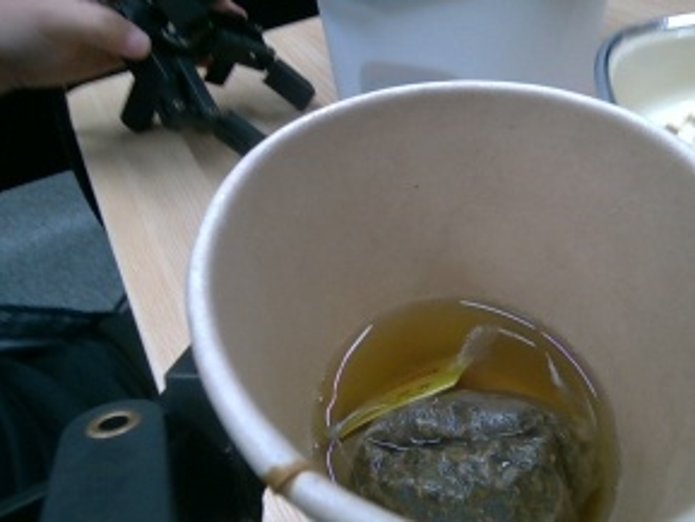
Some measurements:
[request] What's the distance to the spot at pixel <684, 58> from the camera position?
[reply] Depth: 175 mm.
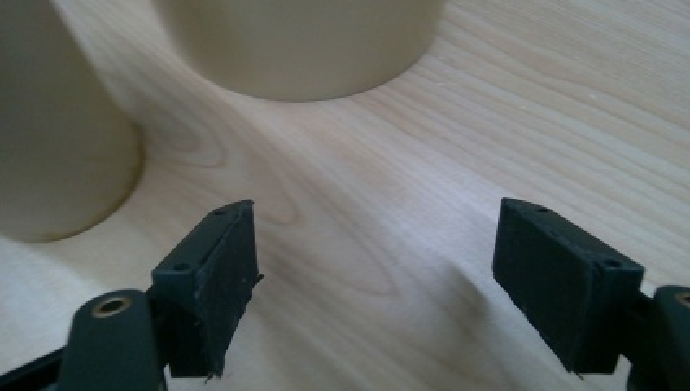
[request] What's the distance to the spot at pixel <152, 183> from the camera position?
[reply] Depth: 126 mm.
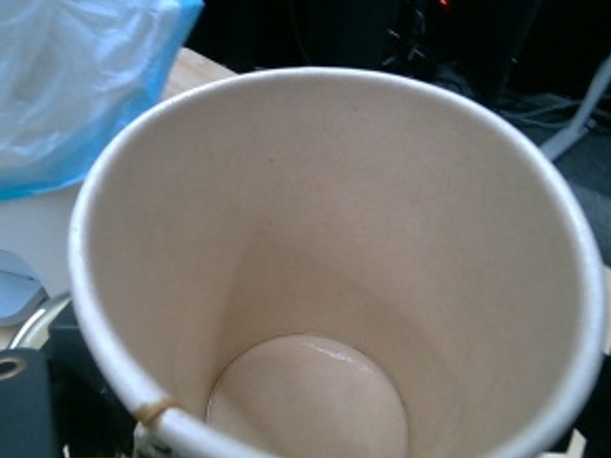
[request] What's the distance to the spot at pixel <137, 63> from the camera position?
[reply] Depth: 245 mm.
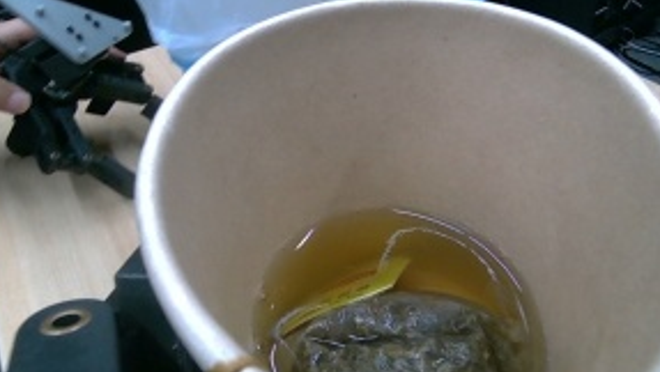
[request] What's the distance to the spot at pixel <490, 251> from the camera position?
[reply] Depth: 137 mm.
